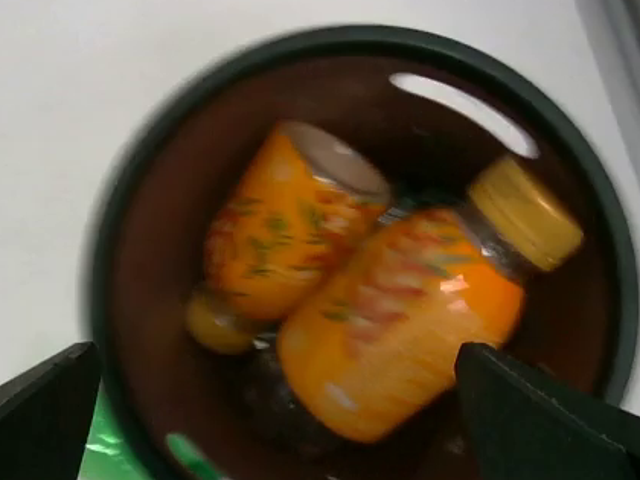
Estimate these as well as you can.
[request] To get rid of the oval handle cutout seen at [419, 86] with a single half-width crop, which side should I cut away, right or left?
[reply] right
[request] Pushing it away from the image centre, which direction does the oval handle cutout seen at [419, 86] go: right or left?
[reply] right
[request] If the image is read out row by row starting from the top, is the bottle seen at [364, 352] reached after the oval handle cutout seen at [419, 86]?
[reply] yes
